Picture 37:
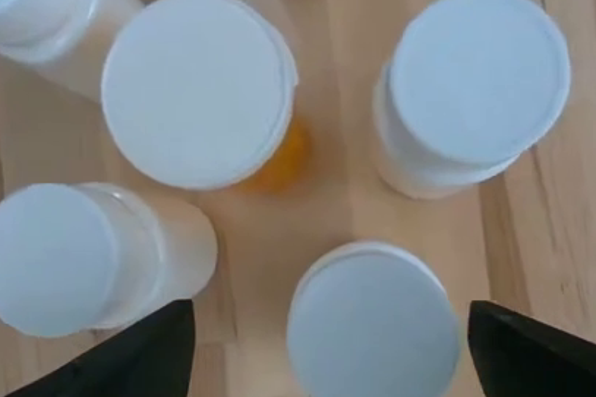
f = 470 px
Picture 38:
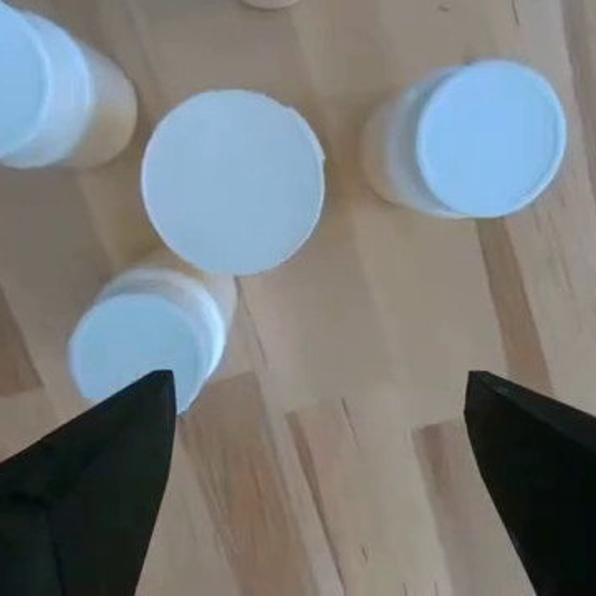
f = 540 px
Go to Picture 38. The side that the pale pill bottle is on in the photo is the left.
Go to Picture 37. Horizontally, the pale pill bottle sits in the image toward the right.
